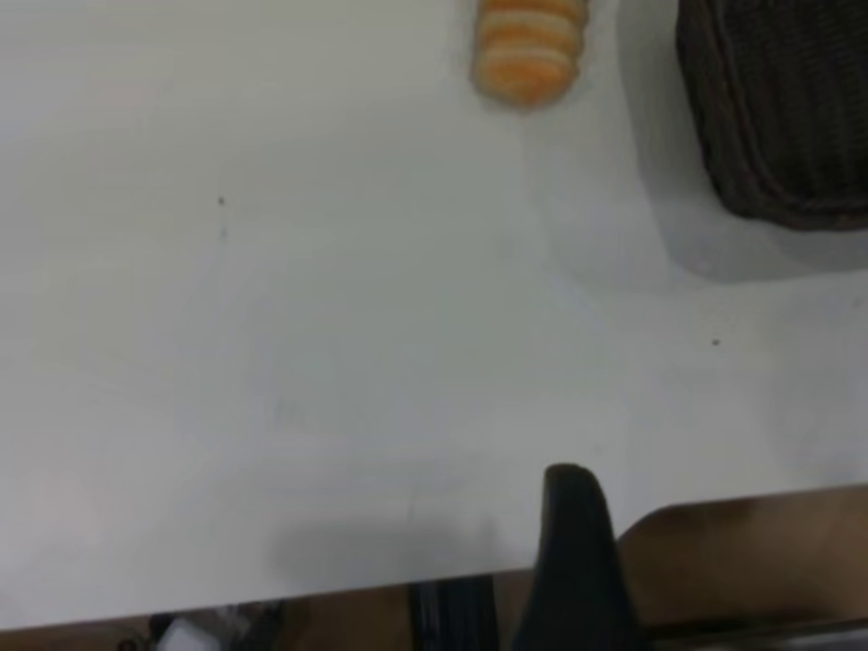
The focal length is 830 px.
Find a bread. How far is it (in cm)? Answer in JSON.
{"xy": [528, 48], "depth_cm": 47.2}
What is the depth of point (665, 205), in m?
0.499
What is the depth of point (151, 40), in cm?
51.6
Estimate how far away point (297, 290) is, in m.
0.486
